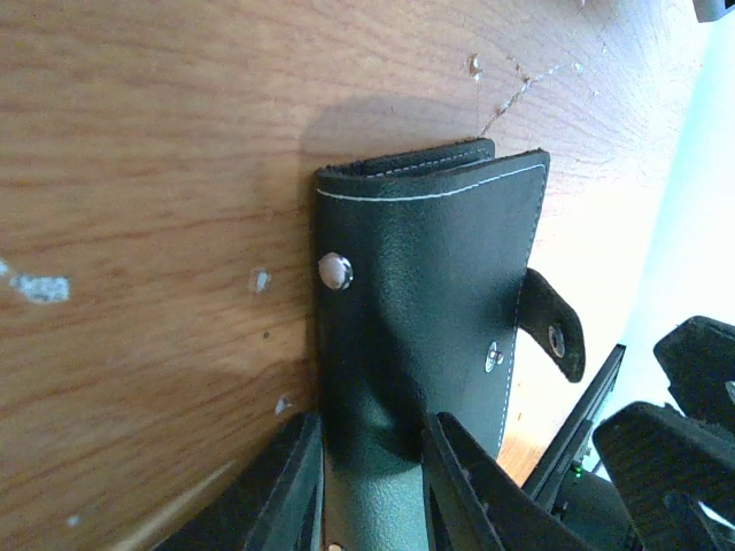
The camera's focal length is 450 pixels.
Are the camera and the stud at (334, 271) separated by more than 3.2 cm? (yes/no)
Yes
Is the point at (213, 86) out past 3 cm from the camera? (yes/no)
Yes
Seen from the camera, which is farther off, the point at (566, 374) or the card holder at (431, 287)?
The point at (566, 374)
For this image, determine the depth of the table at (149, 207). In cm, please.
5.8 cm
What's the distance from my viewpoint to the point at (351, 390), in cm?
8.5 cm
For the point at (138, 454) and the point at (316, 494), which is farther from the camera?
The point at (316, 494)
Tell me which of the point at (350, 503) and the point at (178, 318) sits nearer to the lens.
The point at (178, 318)
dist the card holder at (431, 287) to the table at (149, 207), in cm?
4.9 cm
